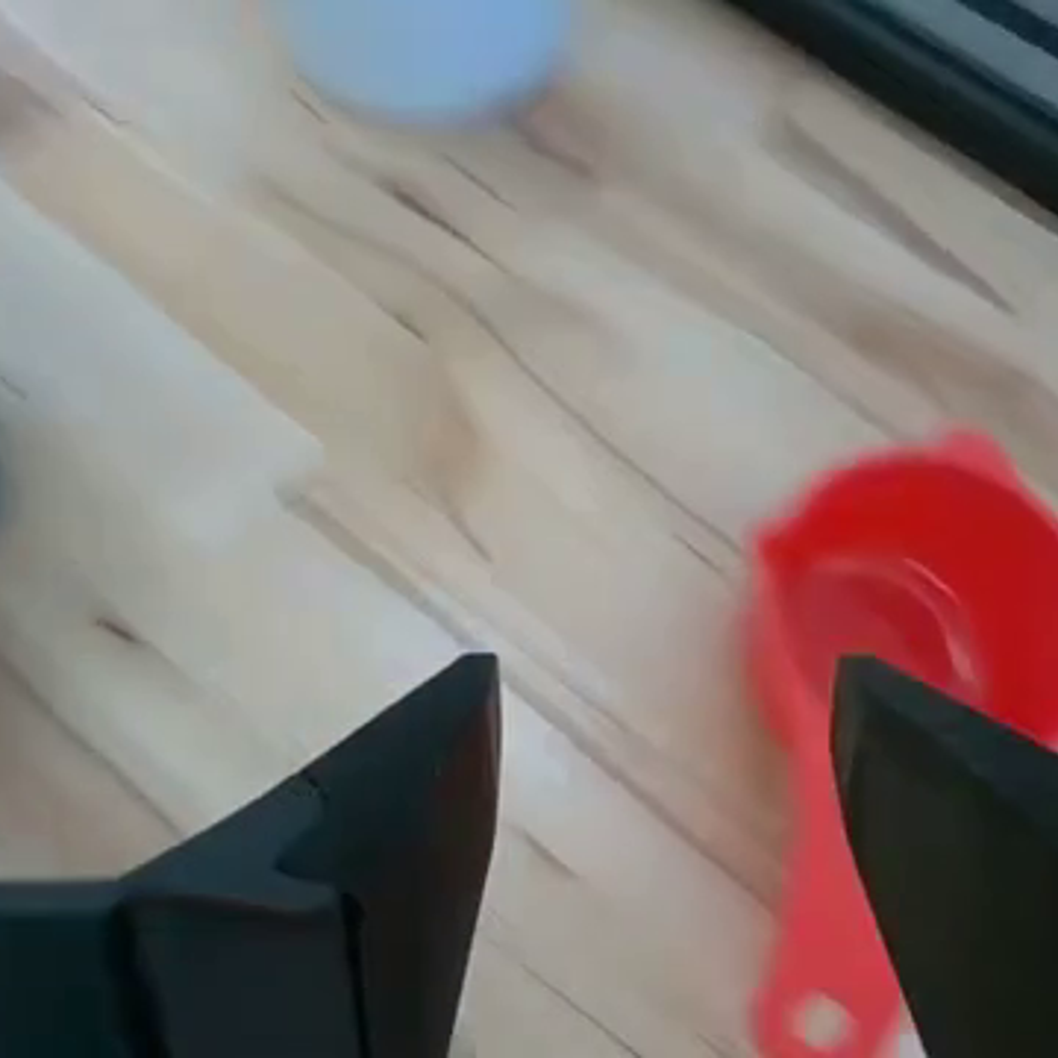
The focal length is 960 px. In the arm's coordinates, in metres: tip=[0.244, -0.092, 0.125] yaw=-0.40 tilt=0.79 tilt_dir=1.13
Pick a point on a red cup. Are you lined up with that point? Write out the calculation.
Red cup: pixel (918, 568)
Where the gripper would land if lowered vertically: (601, 844)
Gap right in the picture ≈ 0.084 m
Gap up in the picture ≈ 0.068 m
Picture right, in the arm's axes = (cos(yaw), sin(yaw)) = (cos(-0.40), sin(-0.40)) = (0.921, -0.389)
Picture up, in the arm's axes = (-sin(yaw), cos(yaw)) = (0.389, 0.921)
Move = gap right * picture right + gap up * picture up = 0.084 * (0.921, -0.389) + 0.068 * (0.389, 0.921) = (0.104, 0.030) m
Goal = tip + move = (0.244, -0.092) + (0.104, 0.030) = (0.348, -0.062) m
Distance to move = sqrt(0.104^2 + 0.030^2) = 0.108 m
Lined up (within 0.02 m)? 0.108 >= 0.02, so no
